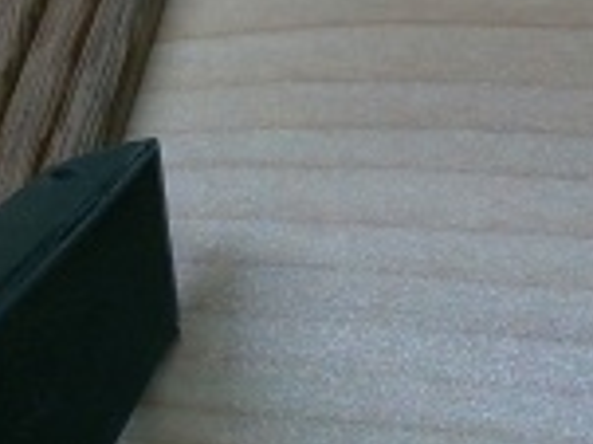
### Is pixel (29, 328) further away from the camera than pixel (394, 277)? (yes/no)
No

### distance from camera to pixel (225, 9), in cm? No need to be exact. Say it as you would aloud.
Twelve centimetres

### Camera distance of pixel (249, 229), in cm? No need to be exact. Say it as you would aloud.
Eleven centimetres

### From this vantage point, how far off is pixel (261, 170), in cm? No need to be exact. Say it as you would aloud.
Eleven centimetres

